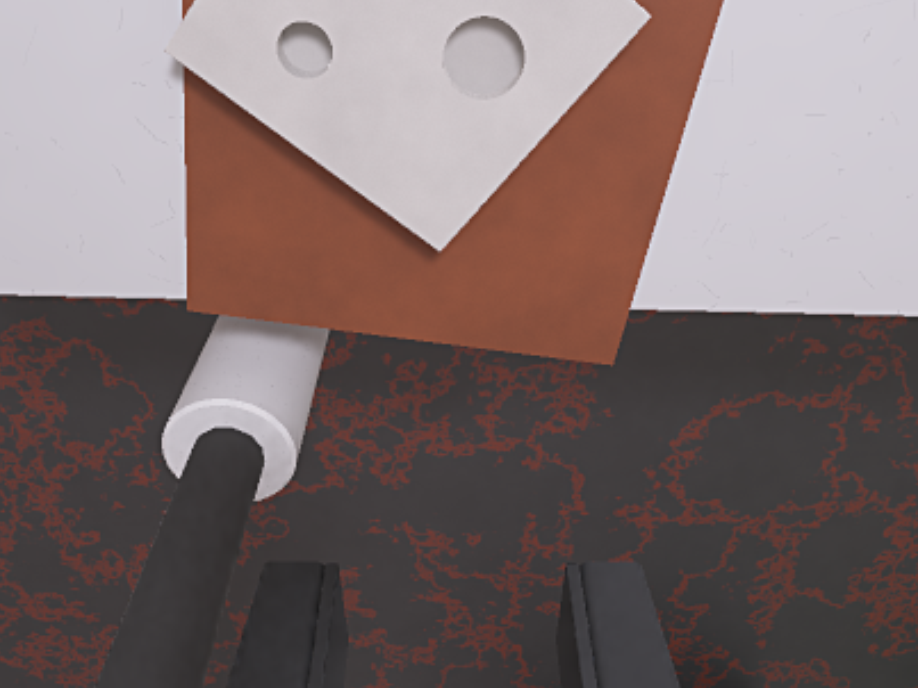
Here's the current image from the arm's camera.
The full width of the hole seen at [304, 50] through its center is 3 centimeters.
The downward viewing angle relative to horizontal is 57 degrees.
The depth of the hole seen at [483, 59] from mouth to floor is 1 centimeter.
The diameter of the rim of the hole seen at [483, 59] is 4 centimeters.
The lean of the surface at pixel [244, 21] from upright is 90 degrees.
